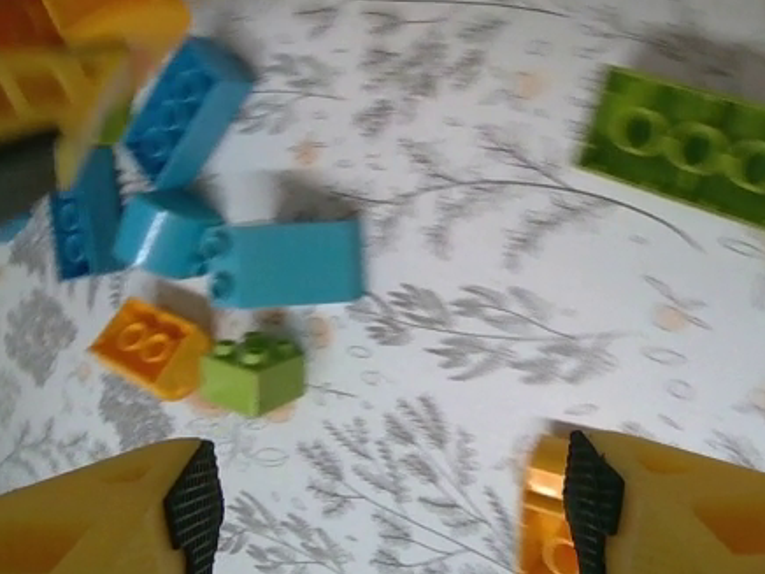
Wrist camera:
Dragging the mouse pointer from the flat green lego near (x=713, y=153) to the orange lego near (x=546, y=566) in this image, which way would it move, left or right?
left
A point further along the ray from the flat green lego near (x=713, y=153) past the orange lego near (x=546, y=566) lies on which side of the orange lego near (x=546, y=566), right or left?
left
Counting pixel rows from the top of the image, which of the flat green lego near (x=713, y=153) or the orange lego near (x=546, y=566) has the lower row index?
the flat green lego
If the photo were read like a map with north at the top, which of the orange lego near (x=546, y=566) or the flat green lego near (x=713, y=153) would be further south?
the orange lego
